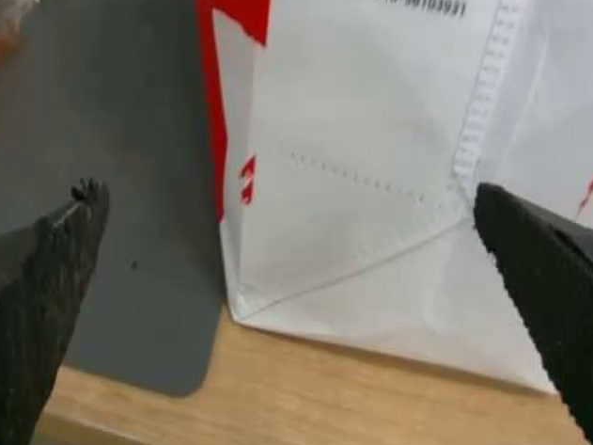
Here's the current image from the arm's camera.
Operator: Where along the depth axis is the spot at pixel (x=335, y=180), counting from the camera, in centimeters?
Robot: 21.5 centimeters
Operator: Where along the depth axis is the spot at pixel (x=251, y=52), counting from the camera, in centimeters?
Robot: 19.6 centimeters
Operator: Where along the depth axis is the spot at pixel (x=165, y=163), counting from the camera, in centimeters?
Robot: 34.2 centimeters
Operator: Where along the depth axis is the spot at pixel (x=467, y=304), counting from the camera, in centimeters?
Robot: 24.1 centimeters
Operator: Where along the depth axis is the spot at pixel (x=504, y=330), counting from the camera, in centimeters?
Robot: 25.0 centimeters
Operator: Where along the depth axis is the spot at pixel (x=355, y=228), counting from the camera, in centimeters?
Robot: 22.6 centimeters
